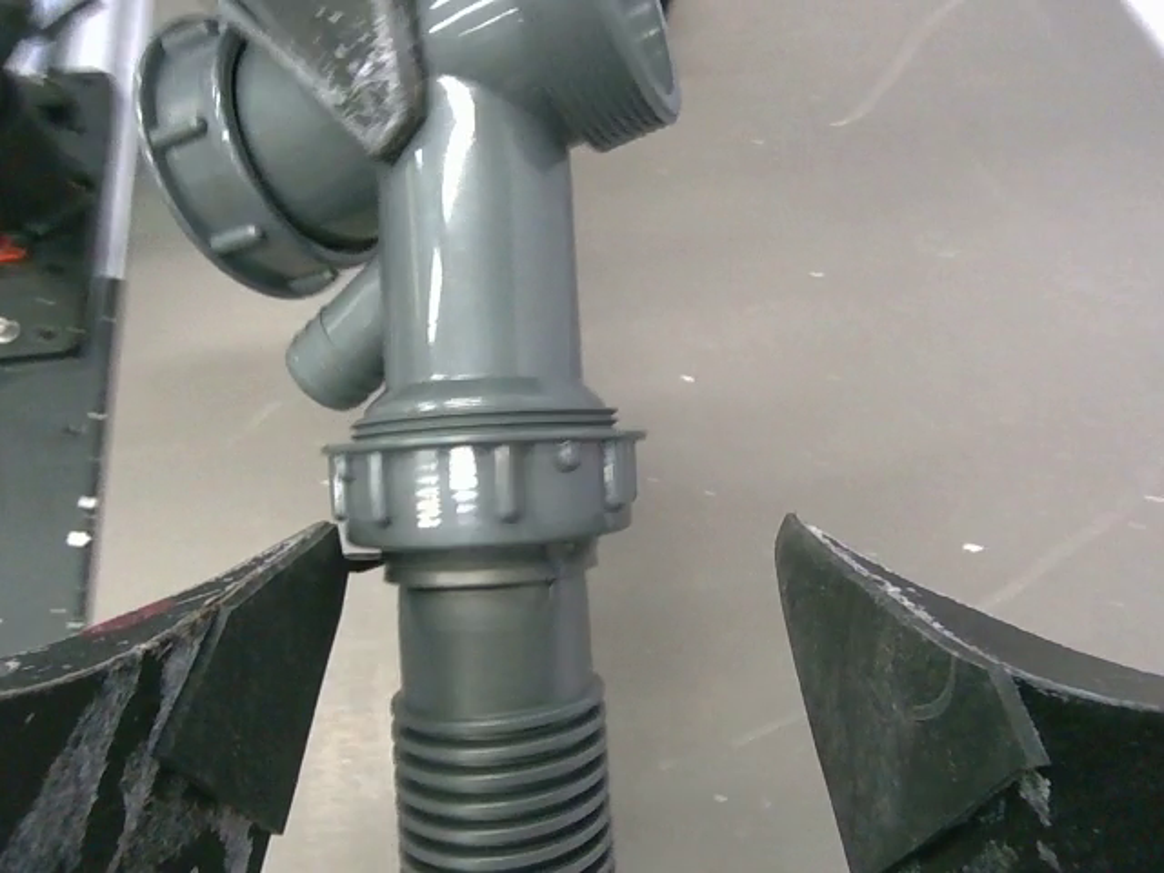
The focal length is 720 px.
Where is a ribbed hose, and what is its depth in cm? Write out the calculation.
Position in the image: (499, 795)
Edges: (396, 789), (605, 776)
Size in the image = √((605 − 396)² + (789 − 776)²) = 209 px
Real size ≈ 4.1 cm
Distance = focal length × real size / size in the image = 720 × 4.1 / 209 = 14.1 cm
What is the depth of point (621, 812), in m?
0.284
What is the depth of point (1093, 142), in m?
0.466
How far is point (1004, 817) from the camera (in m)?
0.074
